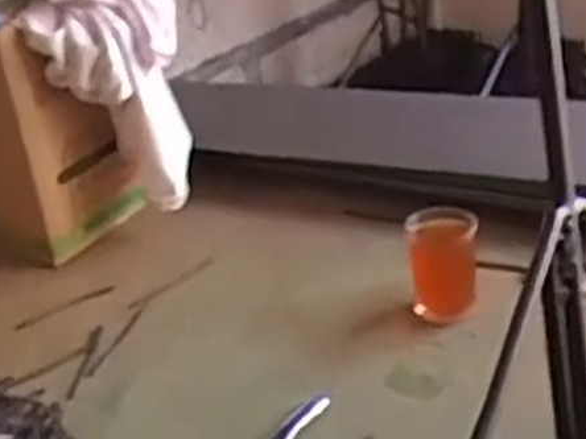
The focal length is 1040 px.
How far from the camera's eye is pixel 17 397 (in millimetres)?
804

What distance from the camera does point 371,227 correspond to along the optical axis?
1013mm

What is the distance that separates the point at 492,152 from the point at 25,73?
513 millimetres

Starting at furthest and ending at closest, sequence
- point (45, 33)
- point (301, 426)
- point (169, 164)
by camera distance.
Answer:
point (169, 164) > point (45, 33) > point (301, 426)

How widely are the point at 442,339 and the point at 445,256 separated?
6.5cm

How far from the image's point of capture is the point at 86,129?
98.7 cm

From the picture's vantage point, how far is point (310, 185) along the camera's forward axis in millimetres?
1034

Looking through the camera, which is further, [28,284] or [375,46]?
[375,46]

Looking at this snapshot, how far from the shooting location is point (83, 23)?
2.999 feet

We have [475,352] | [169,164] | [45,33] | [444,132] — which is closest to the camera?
[475,352]

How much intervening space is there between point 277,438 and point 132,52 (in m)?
0.39

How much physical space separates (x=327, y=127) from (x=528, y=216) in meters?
0.29

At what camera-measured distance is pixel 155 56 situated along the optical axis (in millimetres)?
952

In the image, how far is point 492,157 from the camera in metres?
1.15

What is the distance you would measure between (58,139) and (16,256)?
13.0 cm

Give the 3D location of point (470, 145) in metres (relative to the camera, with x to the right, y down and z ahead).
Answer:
(0.191, -0.080, 1.145)

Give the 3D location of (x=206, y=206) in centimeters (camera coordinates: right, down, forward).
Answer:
(-8.7, -1.3, 104.4)

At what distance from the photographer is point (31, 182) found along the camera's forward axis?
0.97m

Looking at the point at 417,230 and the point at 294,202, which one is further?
the point at 294,202

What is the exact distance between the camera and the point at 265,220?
1047 millimetres

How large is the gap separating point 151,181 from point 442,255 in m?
0.32

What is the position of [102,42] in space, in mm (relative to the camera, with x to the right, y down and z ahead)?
(-167, -155, 899)

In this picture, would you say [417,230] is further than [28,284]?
No
